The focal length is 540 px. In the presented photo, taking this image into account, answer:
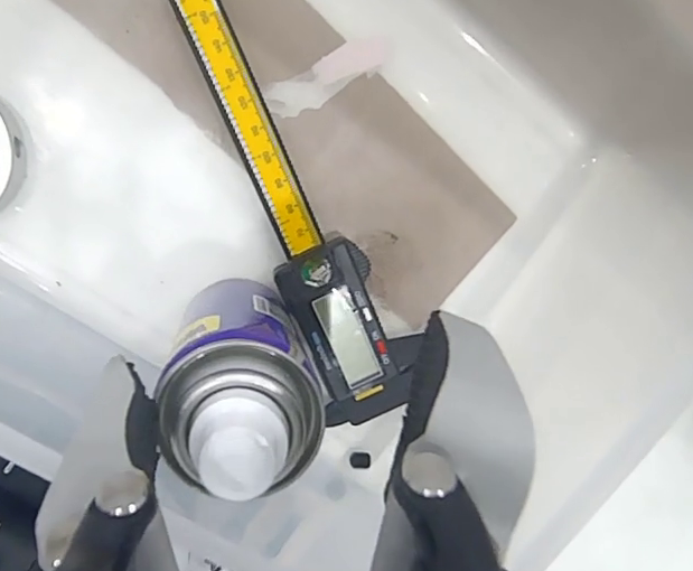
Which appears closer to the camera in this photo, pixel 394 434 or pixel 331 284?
pixel 331 284

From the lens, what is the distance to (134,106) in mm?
197

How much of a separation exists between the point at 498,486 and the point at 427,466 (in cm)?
1.5

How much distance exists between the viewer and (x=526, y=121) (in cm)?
23.1

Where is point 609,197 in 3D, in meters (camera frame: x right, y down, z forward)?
(0.103, -0.034, 0.229)

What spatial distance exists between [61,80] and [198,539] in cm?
16.5

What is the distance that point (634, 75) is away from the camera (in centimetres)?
19.0

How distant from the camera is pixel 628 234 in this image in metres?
0.206

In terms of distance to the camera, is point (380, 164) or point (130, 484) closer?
point (130, 484)

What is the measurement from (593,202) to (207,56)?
6.34 inches

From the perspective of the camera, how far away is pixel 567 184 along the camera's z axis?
0.239m

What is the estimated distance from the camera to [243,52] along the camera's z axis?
197mm

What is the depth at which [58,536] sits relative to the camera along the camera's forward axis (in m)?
0.075

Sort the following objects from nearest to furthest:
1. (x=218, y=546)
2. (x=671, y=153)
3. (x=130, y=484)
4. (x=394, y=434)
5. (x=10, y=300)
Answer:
(x=130, y=484) → (x=218, y=546) → (x=10, y=300) → (x=671, y=153) → (x=394, y=434)

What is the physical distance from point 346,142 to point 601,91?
3.57 inches

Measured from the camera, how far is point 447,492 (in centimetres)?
8.3

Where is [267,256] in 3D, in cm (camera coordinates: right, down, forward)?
(-3.1, -1.1, 21.5)

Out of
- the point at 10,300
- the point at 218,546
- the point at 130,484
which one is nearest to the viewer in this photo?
the point at 130,484

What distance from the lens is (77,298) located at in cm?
20.0

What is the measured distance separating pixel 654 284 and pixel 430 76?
109mm

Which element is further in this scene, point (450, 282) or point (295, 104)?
point (450, 282)

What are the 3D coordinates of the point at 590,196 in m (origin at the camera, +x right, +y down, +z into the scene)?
(0.099, -0.035, 0.238)

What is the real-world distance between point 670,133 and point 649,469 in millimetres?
167
